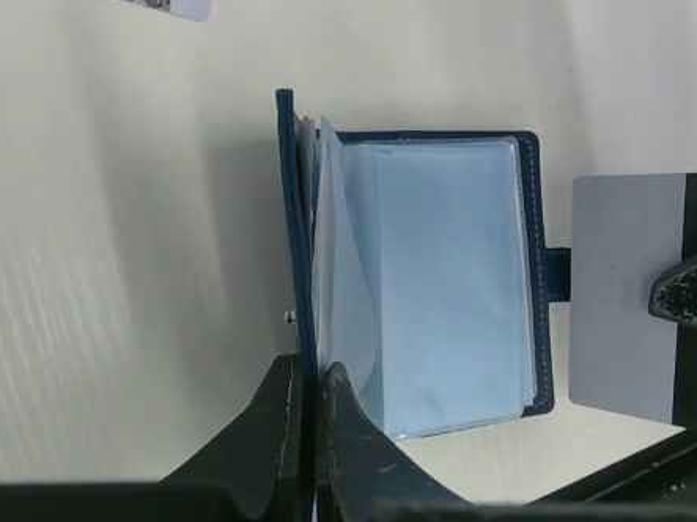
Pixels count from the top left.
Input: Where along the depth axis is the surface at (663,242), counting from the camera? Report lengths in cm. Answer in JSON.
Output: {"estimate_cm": 20.6}
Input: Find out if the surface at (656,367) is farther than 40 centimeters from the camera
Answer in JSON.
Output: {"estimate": false}
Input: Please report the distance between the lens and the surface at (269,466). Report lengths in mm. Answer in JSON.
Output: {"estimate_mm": 82}
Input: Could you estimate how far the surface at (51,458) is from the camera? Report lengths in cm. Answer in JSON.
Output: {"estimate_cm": 16.0}
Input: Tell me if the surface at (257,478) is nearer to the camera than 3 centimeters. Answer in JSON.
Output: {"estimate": false}
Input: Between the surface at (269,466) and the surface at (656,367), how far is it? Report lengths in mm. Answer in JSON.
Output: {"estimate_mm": 170}
